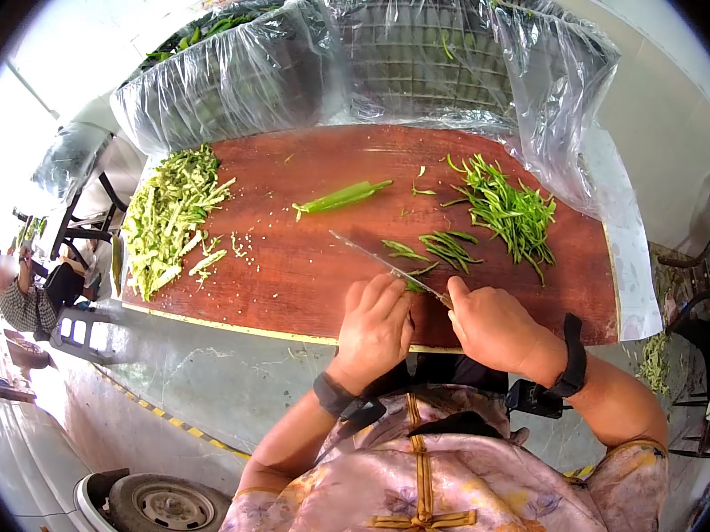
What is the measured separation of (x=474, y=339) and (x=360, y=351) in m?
0.14

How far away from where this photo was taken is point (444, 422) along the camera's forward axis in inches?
12.55

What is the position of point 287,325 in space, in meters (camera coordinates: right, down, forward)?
(-0.097, 0.085, 0.376)

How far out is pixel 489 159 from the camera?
1.364 feet

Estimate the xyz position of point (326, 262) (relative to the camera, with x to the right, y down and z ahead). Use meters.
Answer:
(-0.041, -0.005, 0.398)

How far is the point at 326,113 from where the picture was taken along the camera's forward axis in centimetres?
48.5

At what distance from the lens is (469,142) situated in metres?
0.43

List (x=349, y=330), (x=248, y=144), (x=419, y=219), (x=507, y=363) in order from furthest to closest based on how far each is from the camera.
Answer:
(x=248, y=144), (x=419, y=219), (x=349, y=330), (x=507, y=363)

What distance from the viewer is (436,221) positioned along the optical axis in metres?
0.40

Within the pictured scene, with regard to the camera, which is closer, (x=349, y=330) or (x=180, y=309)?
(x=349, y=330)

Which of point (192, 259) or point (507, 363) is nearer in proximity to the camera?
point (507, 363)

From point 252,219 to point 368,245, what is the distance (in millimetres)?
208

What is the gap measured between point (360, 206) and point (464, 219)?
0.532ft

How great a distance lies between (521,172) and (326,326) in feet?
1.38

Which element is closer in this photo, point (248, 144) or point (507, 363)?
point (507, 363)

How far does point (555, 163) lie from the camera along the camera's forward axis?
0.32 meters

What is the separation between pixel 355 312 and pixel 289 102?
404mm

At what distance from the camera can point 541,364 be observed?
184mm

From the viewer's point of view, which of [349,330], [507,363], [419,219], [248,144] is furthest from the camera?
[248,144]

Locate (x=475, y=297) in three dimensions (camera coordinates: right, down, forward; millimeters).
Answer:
(118, 29, 247)

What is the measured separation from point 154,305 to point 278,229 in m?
0.29

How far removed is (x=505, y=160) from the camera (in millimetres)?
414

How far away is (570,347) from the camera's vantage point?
182mm
